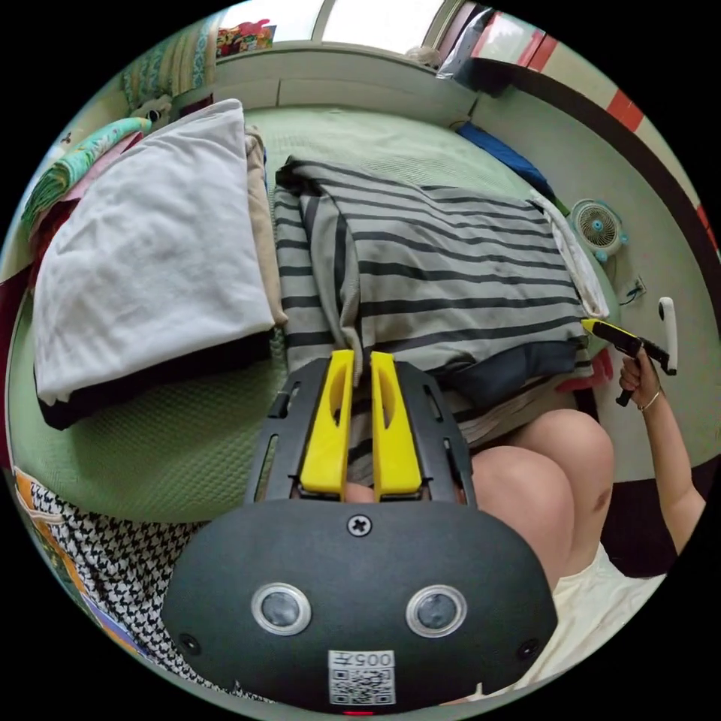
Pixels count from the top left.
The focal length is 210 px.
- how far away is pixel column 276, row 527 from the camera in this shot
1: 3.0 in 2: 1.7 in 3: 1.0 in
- 2
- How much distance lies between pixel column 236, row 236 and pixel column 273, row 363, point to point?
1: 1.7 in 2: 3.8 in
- 2
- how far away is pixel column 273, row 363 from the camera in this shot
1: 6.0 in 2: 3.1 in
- 1
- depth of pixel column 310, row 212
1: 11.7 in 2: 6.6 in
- 2
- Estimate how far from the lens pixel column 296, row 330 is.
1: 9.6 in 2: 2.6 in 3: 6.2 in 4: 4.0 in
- 3
